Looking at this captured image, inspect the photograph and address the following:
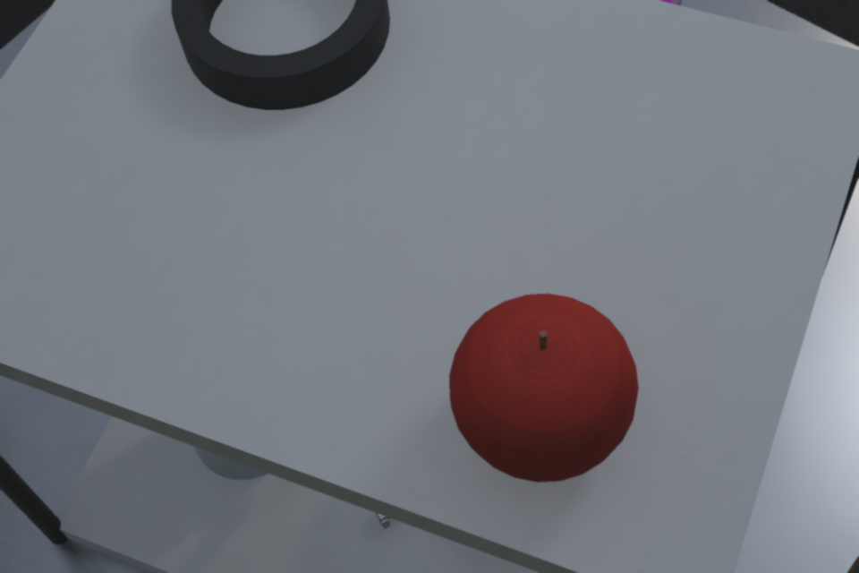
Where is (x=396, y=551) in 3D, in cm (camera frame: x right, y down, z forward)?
(-2.0, 16.1, 79.8)

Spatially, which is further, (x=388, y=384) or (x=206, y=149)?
(x=206, y=149)

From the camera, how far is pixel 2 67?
1038 mm

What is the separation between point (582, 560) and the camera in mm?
496

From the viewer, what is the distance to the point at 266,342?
553 millimetres

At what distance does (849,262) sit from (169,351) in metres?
0.524

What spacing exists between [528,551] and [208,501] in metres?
0.370

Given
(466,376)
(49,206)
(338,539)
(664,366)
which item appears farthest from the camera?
(338,539)

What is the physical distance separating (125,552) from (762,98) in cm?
47.2

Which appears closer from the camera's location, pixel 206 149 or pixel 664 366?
pixel 664 366

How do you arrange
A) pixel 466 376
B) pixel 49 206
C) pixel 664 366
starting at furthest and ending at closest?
pixel 49 206 → pixel 664 366 → pixel 466 376

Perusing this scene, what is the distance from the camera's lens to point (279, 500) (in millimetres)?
820

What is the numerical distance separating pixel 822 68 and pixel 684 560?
0.809ft

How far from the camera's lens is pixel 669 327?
54.2cm

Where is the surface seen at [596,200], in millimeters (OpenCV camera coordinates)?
(73, -38, 576)

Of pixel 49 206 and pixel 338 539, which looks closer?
pixel 49 206

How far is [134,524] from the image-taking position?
2.687ft

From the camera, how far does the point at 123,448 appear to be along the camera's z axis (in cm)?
84.6

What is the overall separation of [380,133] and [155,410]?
16.4 cm

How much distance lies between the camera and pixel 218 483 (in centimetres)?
82.9

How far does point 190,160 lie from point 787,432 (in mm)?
438

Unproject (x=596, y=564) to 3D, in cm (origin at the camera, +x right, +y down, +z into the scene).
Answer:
(6.3, 10.5, 49.5)

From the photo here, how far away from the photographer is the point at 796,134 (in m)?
0.586
